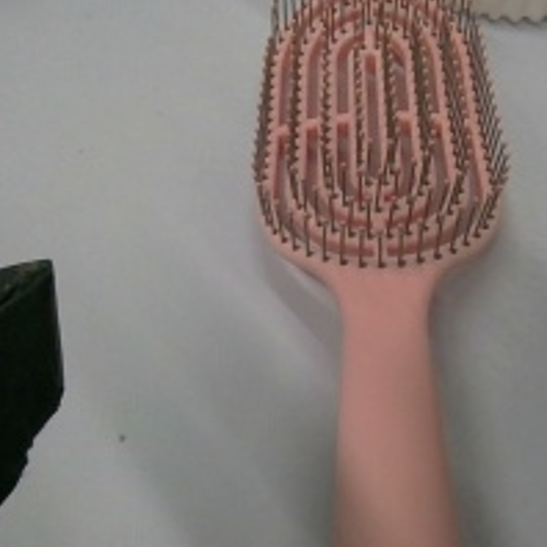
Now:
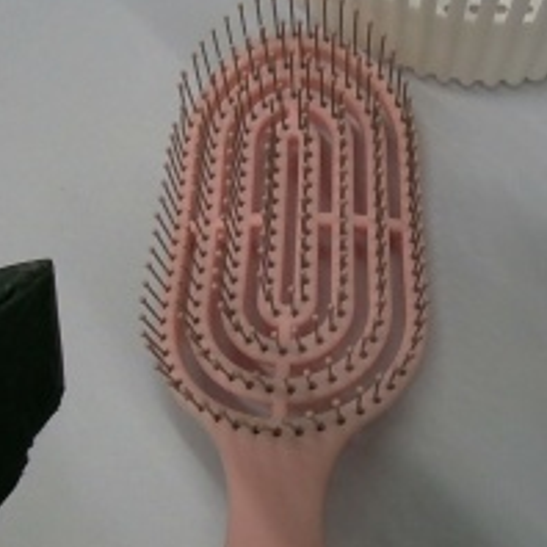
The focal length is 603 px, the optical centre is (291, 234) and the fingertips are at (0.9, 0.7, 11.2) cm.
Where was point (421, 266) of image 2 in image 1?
[493, 148]
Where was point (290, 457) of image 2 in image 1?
[396, 282]
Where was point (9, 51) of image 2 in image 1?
[103, 9]
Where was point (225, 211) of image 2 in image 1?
[312, 114]
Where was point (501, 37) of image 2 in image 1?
out of view
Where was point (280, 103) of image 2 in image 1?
[357, 29]
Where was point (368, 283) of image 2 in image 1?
[447, 162]
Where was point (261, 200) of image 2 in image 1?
[345, 103]
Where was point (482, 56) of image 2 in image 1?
out of view
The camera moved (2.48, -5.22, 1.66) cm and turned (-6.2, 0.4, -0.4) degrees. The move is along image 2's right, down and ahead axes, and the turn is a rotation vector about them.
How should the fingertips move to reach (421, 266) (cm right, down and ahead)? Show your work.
Match in image 1: (493, 148)
Lens distortion: small
Without the rotation = (493, 148) rotated by (6.2, -0.4, 0.4) degrees = (493, 82)
Parallax in y = 82 − 266 = -184 px
Pixels from centre = 82 − 234 = -152 px
Depth = (focal length × move down − pixels from centre × move ahead) ÷ parallax = (603 × (-5.22) − (-152) × 1.66) ÷ (-184) = (-3147.66 − (-252.32)) ÷ (-184) = -2895.34 ÷ (-184) = 15.7 cm
Right of the camera = (x − centre x) × depth ÷ focal length = (421 − 291) × 15.7 ÷ 603 = 3.4 cm
Down from the camera = (y − centre y) × depth ÷ focal length = (266 − 234) × 15.7 ÷ 603 = 0.8 cm
Offset = (right, down, depth) − fingertips = (3.4, 0.8, 15.7) − (0.9, 0.7, 11.2) = (2.5, 0.1, 4.5) cm
Is that point where the fingertips would close? no
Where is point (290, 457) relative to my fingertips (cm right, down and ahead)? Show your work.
Match in image 1: (396, 282)
Lens distortion: small
Without the rotation = (396, 282) rotated by (6.2, -0.4, 0.4) degrees = (391, 217)
Parallax in y = 217 − 457 = -240 px
Pixels from centre = 217 − 234 = -17 px
Depth = (focal length × move down − pixels from centre × move ahead) ÷ parallax = (603 × (-5.22) − (-17) × 1.66) ÷ (-240) = (-3147.66 − (-28.22)) ÷ (-240) = -3119.44 ÷ (-240) = 13.0 cm
Right of the camera = (x − centre x) × depth ÷ focal length = (290 − 291) × 13.0 ÷ 603 = 0.0 cm
Down from the camera = (y − centre y) × depth ÷ focal length = (457 − 234) × 13.0 ÷ 603 = 4.8 cm
Offset = (right, down, depth) − fingertips = (0.0, 4.8, 13.0) − (0.9, 0.7, 11.2) = (-0.9, 4.1, 1.8) cm
Is that point where the fingertips would close? no
